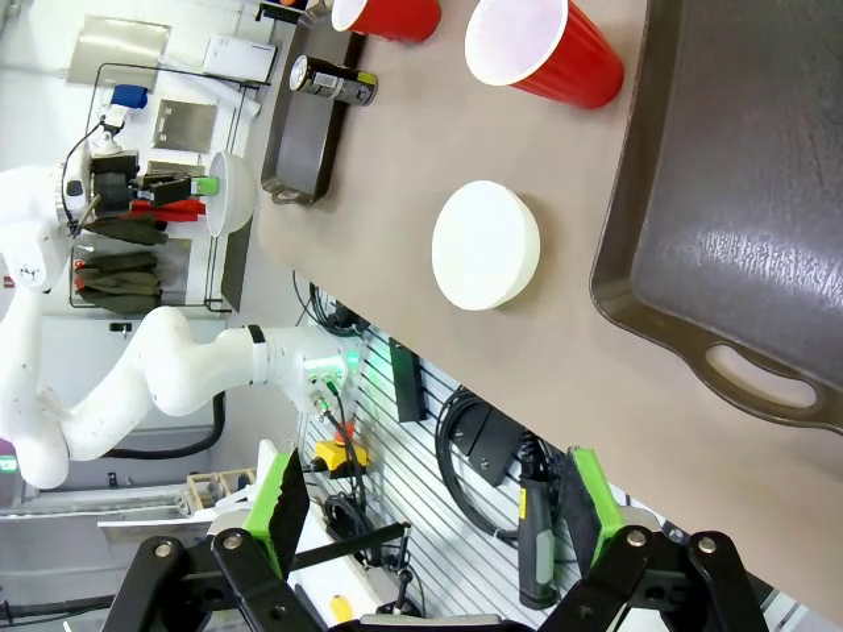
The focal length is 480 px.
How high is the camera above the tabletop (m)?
roughly 0.342 meters
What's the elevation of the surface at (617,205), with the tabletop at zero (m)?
roughly 0.027 meters
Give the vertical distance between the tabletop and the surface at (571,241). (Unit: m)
roughly 0.000 meters
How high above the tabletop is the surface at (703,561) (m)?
roughly 0.245 meters
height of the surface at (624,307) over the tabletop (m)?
roughly 0.016 meters
